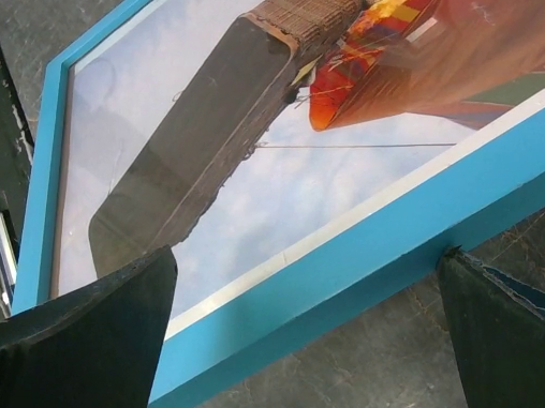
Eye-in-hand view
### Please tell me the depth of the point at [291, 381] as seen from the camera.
about 28.0 centimetres

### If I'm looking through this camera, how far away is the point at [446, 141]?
about 15.9 centimetres

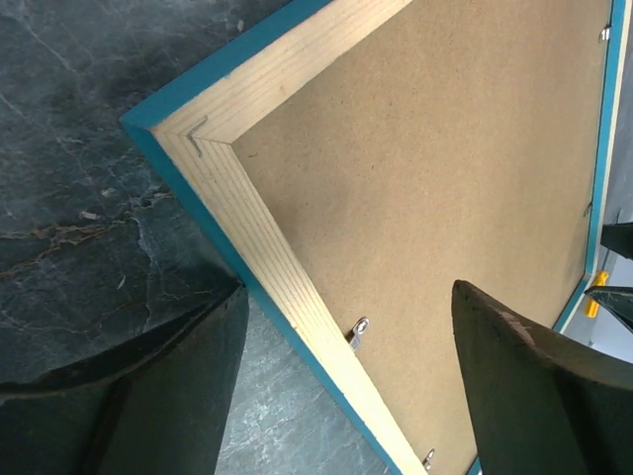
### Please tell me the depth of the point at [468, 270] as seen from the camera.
about 26.8 centimetres

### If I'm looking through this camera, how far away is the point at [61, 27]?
about 9.8 centimetres

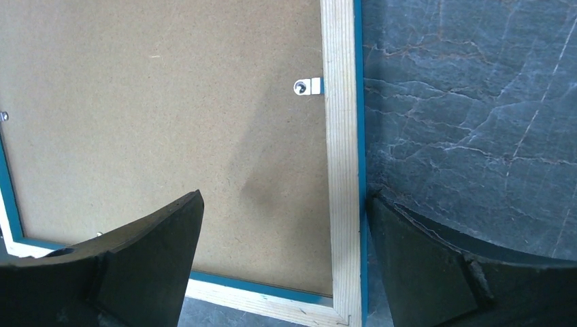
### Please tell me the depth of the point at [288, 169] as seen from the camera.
about 16.6 centimetres

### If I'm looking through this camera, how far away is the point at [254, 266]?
about 18.7 centimetres

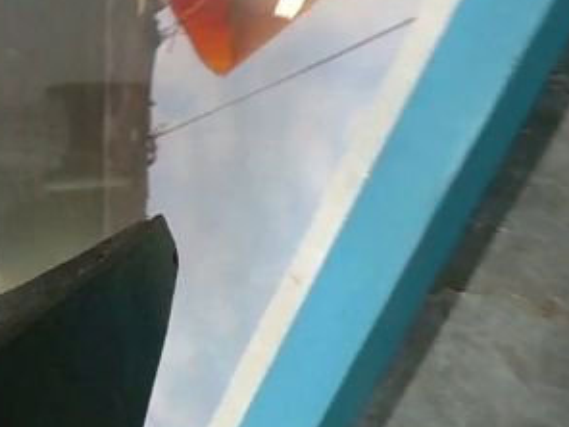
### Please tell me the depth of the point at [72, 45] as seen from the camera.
about 27.0 centimetres

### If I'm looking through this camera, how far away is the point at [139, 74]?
about 25.1 centimetres

